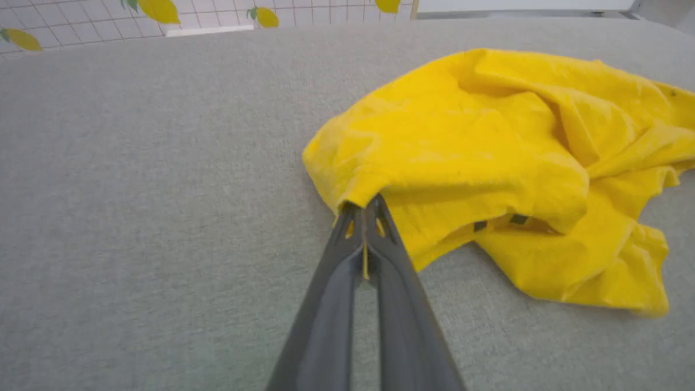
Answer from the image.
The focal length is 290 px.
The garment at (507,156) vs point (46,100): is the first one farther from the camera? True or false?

false

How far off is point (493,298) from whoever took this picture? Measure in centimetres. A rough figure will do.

15 centimetres

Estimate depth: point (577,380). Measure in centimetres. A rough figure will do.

13 centimetres

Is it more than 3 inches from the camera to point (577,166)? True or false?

true

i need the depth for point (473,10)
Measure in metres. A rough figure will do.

1.02 metres

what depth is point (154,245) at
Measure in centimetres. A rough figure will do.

16 centimetres

